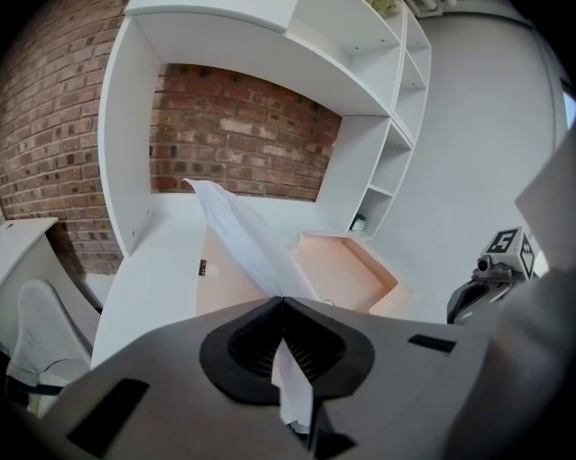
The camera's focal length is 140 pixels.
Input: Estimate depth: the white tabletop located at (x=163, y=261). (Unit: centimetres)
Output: 26.5cm.
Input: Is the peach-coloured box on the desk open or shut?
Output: open
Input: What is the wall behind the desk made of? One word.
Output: brick
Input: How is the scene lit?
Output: brightly lit
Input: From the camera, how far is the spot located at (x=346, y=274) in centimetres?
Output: 40.5cm.
